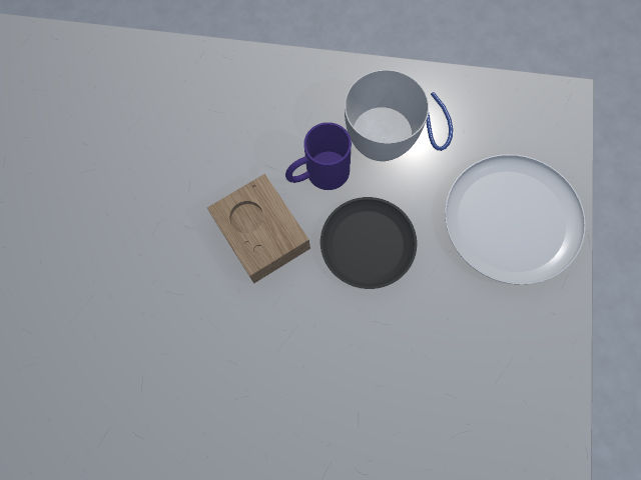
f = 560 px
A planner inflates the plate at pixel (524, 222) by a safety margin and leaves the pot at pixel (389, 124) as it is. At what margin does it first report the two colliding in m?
0.082
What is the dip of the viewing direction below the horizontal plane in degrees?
72
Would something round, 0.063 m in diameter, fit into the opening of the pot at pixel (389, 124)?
yes
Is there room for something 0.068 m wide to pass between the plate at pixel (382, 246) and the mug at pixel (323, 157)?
no
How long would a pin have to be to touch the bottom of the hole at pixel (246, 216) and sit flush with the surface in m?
0.012
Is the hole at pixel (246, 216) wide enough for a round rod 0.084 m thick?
no
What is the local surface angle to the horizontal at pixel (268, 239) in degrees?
0
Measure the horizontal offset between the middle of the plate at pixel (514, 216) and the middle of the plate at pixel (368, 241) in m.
0.217
